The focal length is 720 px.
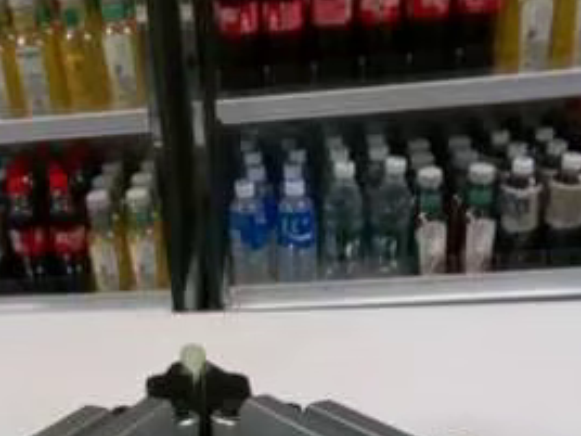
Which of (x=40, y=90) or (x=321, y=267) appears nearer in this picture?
(x=40, y=90)

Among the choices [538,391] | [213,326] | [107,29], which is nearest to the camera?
[538,391]

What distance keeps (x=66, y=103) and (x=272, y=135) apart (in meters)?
0.402

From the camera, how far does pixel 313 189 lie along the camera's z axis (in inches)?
49.87

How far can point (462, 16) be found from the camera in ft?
3.708

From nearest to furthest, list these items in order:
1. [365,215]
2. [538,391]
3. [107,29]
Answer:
1. [538,391]
2. [107,29]
3. [365,215]

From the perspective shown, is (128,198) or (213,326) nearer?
(213,326)

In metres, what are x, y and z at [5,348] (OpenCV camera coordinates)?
(-0.180, 0.082, 0.432)

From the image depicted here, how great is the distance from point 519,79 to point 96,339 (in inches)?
34.54

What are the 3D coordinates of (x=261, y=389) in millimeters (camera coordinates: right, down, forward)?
(-17, 94, 394)

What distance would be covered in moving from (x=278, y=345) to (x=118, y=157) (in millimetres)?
1004

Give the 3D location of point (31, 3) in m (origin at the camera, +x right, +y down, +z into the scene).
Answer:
(-0.412, -0.341, 1.097)

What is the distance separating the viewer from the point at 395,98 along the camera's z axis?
1136 mm

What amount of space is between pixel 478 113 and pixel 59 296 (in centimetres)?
83.9

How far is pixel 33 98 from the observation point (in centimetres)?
113.8

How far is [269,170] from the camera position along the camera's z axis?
1329mm

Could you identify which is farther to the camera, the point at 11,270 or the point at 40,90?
the point at 11,270

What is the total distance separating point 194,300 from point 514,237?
1.763ft

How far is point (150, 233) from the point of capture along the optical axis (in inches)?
48.64

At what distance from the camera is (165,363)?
415mm

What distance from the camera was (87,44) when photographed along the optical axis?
1.121 metres

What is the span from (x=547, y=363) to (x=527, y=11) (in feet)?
2.728

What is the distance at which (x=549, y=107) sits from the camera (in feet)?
4.542
